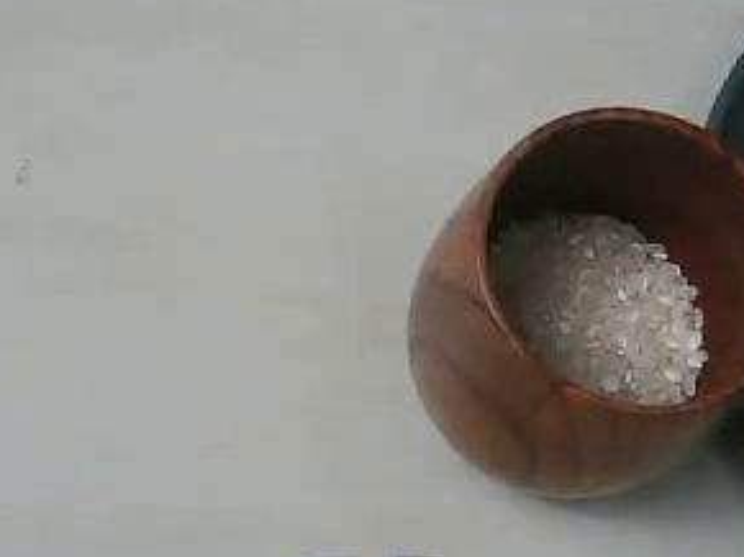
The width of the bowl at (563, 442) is 8.7 cm.
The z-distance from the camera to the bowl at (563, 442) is 25.3 cm.
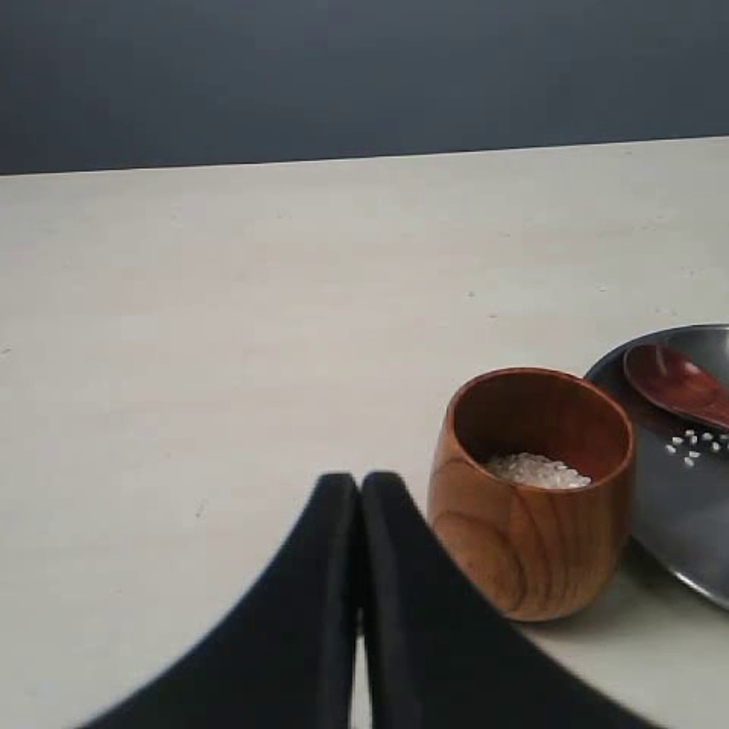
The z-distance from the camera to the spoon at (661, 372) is 39.9 cm.
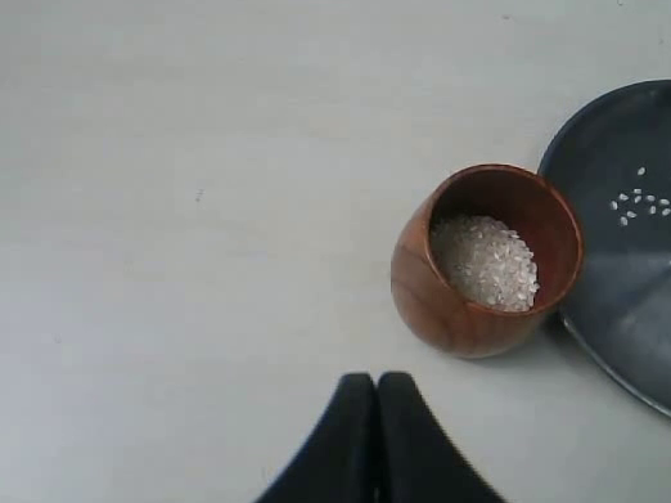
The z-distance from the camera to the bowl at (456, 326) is 25.6 cm.
